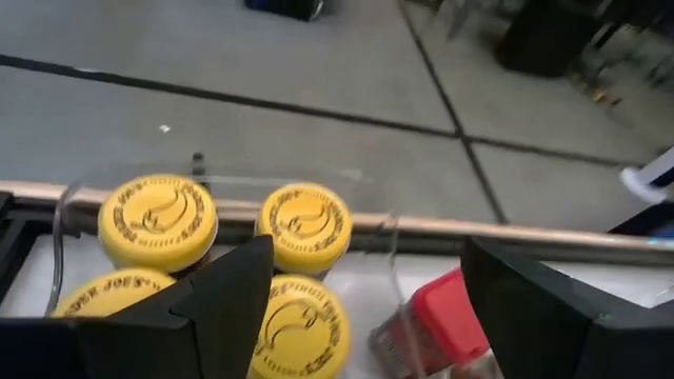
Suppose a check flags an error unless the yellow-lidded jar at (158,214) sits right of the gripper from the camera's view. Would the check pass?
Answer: no
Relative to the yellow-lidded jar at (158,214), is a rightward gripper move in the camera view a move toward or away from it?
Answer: away from
